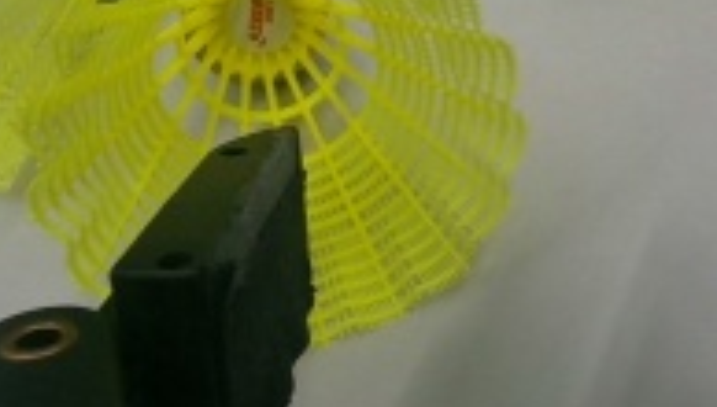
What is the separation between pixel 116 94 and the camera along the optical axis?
12.4 cm

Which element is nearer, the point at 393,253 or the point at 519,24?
the point at 393,253

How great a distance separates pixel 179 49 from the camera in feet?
0.46

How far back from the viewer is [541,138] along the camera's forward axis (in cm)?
14.7

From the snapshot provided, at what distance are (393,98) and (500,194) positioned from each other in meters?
0.03

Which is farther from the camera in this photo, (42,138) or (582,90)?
(582,90)

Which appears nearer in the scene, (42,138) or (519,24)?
(42,138)

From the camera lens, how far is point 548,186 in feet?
0.46

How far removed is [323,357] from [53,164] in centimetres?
5.0

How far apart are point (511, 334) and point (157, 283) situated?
2.72 inches

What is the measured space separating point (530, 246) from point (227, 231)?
69 mm

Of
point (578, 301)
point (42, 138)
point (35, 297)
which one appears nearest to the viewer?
point (42, 138)

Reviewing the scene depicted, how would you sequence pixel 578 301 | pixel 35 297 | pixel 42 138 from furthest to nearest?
pixel 35 297 > pixel 578 301 > pixel 42 138

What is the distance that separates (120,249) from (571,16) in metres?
0.10

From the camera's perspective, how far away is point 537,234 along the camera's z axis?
0.444ft

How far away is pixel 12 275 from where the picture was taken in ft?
0.51

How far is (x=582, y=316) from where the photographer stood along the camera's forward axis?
0.12 metres

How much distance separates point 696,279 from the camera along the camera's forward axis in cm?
12.4

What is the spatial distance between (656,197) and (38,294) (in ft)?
0.36

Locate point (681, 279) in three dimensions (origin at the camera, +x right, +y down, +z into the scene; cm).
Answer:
(5.2, 1.2, 12.4)

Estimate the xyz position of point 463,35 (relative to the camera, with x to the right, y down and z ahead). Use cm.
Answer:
(1.5, -2.3, 11.2)

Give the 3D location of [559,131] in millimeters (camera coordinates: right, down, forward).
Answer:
(38, -14, 148)

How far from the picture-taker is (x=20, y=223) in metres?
0.16
